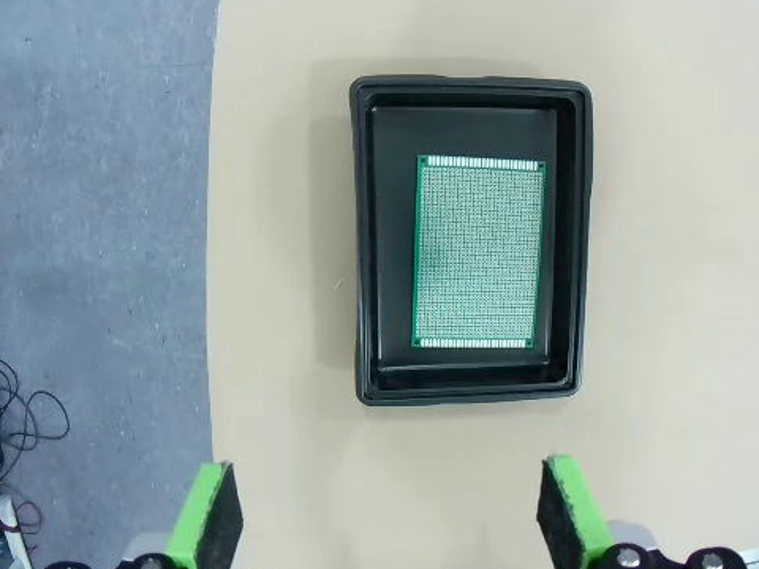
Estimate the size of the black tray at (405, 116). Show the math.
Real size ≈ 18.8 cm
Edge pixels: (470, 79), (470, 400)
Size in pixels = 400 − 79 = 321 px
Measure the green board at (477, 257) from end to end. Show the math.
Real size ≈ 11.8 cm
Edge pixels: (474, 347), (481, 159)
Size in pixels = √((481 − 474)² + (347 − 159)²) = 188 px
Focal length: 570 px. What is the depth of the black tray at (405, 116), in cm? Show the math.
Distance from the camera = focal length × real size / size in pixels = 570 × 18.8 / 321 = 33.4 cm
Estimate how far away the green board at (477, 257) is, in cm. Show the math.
Distance from the camera = focal length × real size / size in pixels = 570 × 11.8 / 188 = 35.8 cm
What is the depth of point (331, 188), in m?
0.339
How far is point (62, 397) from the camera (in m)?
1.281
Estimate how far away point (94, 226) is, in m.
1.190
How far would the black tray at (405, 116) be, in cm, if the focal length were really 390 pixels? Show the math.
Distance from the camera = focal length × real size / size in pixels = 390 × 18.8 / 321 = 22.8 cm
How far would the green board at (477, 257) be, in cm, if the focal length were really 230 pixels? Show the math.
Distance from the camera = focal length × real size / size in pixels = 230 × 11.8 / 188 = 14.4 cm
